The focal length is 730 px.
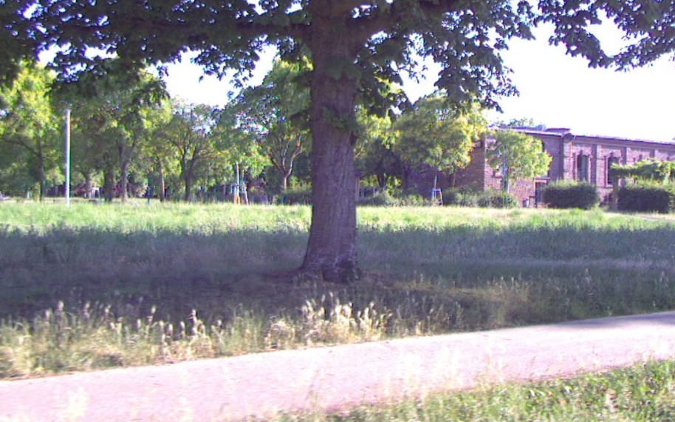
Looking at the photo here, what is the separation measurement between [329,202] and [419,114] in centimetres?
4721

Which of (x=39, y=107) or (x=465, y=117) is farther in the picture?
(x=465, y=117)

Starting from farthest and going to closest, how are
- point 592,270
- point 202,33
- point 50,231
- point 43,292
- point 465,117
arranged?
point 465,117, point 202,33, point 50,231, point 592,270, point 43,292

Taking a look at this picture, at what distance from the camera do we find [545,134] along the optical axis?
2561 inches

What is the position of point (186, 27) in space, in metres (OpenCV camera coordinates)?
(-2.06, -2.40, 9.81)

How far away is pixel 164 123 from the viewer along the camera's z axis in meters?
47.8

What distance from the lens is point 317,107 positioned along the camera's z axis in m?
8.70

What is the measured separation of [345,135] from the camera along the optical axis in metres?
8.96

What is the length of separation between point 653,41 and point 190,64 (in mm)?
9420

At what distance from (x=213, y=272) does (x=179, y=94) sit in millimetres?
41418

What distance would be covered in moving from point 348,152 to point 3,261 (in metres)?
4.46

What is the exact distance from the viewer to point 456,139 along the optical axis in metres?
55.3

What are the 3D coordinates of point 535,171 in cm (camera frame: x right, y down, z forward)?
(1746, -340, 6446)

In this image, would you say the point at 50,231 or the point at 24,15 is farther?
the point at 50,231

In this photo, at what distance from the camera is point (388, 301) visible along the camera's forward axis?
7468 mm

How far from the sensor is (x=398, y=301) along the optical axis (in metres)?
7.55

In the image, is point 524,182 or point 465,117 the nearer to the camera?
point 465,117

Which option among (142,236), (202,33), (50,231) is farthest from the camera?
(142,236)

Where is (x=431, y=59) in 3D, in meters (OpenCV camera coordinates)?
(1.14, -1.76, 8.77)

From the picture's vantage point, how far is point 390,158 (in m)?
65.8

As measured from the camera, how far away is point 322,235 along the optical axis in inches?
344

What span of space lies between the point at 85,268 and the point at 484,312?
4.34 m

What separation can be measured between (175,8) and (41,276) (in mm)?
3498
